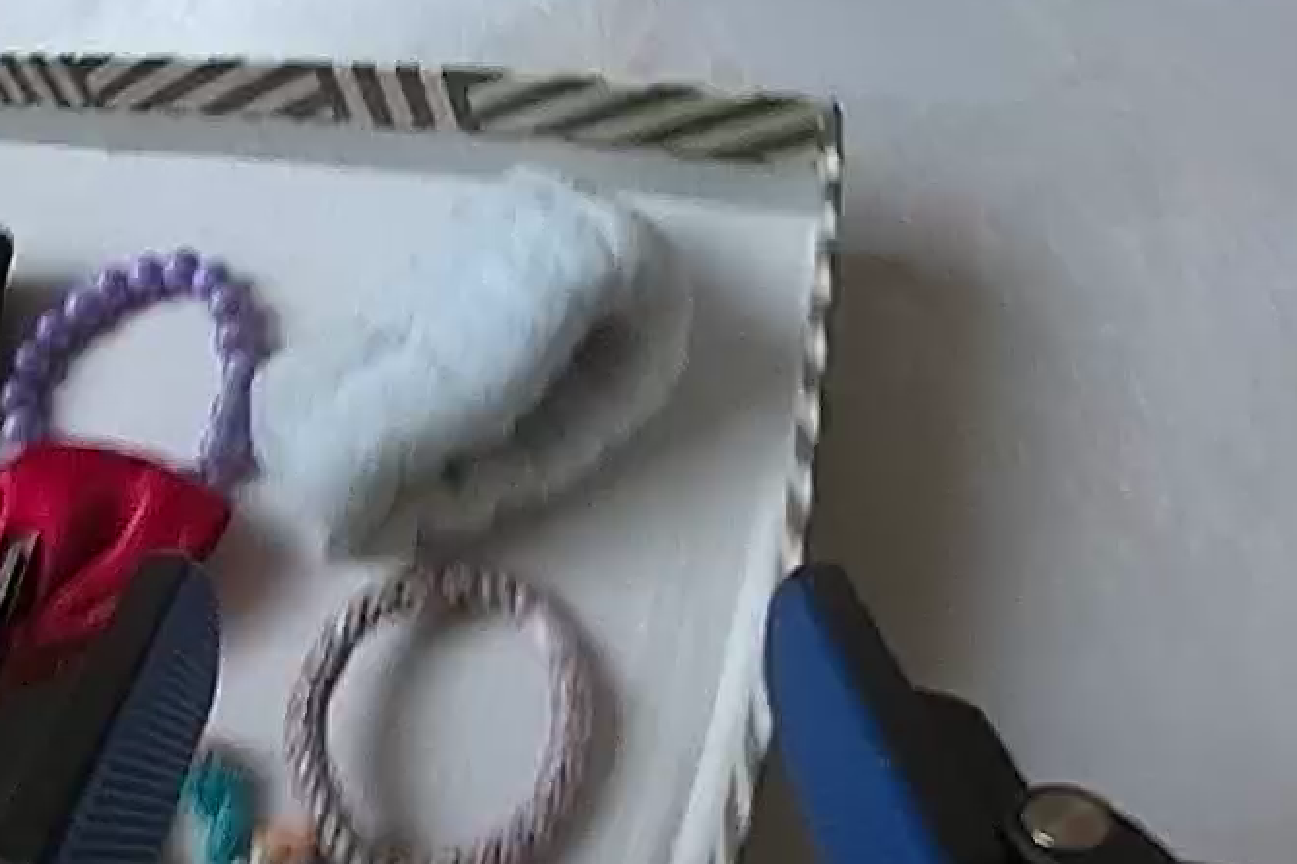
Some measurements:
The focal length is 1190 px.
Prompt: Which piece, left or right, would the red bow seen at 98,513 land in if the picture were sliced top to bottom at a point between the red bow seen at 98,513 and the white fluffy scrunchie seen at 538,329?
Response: left

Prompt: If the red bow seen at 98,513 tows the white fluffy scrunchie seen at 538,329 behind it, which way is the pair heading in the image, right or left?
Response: left

